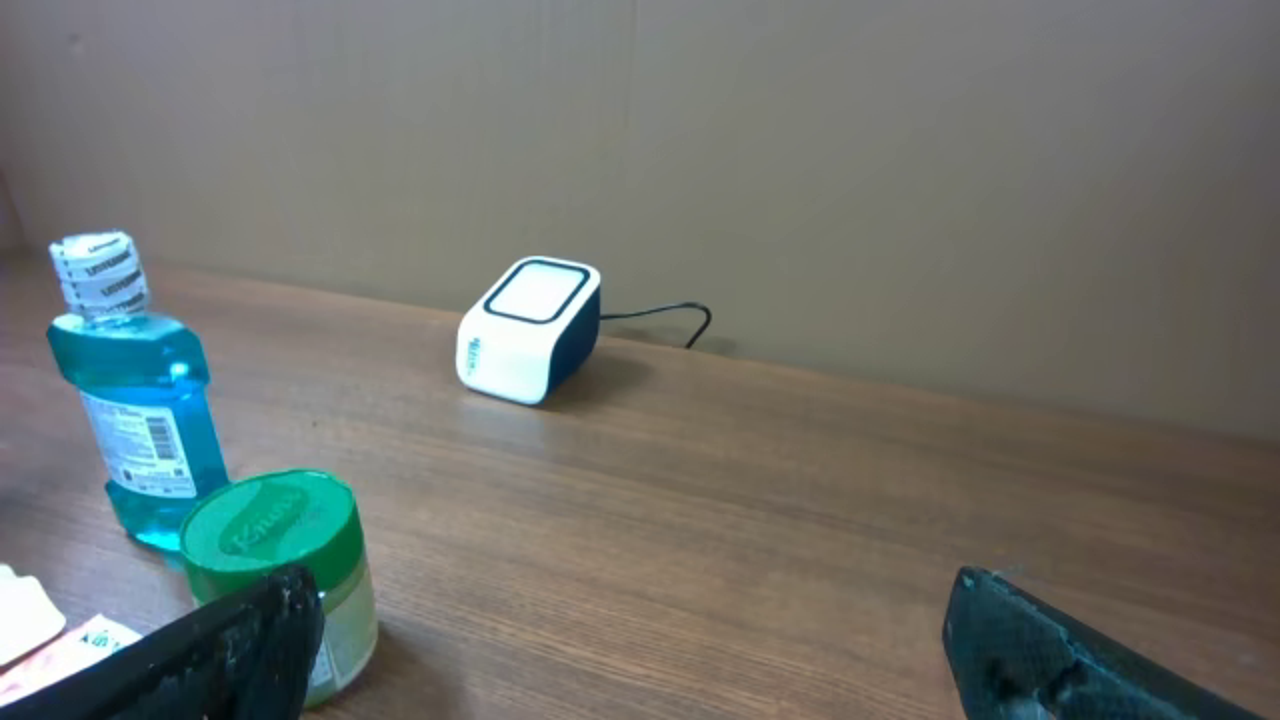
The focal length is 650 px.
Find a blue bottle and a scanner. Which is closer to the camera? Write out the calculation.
Blue bottle: pixel (131, 401), depth ≈ 31.6 cm
Scanner: pixel (533, 329), depth ≈ 52.2 cm
Compare the depths: 31.6 < 52.2
Answer: blue bottle
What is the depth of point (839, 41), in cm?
52.8
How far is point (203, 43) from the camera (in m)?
0.685
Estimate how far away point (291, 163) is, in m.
0.715
